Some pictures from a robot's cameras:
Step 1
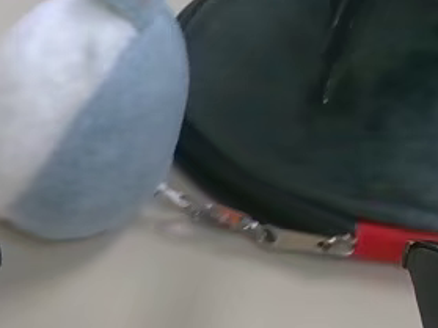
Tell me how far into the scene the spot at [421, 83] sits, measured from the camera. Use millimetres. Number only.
242

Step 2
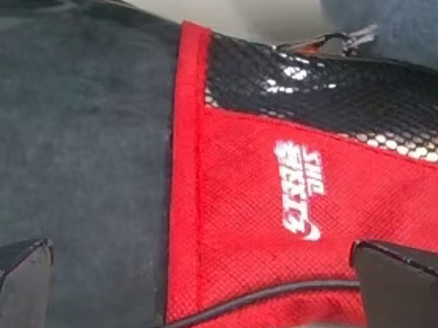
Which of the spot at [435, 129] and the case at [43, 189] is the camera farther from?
spot at [435, 129]

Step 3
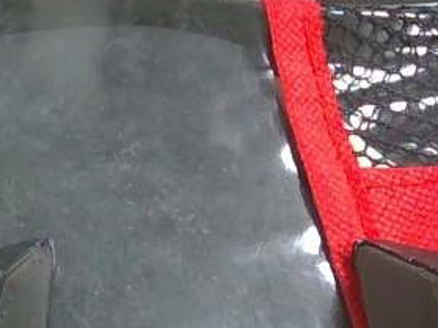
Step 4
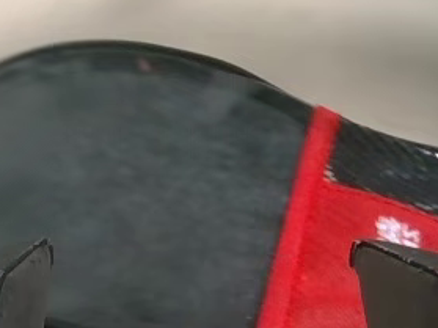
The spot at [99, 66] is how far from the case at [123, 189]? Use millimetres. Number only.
85

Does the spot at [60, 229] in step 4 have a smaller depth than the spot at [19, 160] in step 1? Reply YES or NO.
NO.

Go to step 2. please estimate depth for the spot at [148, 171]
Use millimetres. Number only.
196

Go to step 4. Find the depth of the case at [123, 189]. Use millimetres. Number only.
242

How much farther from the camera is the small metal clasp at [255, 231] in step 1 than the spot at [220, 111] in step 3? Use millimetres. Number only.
78

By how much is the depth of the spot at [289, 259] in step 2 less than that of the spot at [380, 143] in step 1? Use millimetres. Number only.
45

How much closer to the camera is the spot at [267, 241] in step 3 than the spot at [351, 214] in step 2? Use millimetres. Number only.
83

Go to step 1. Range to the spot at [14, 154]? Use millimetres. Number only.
165

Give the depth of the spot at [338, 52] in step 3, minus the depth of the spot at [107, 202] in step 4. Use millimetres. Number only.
-99

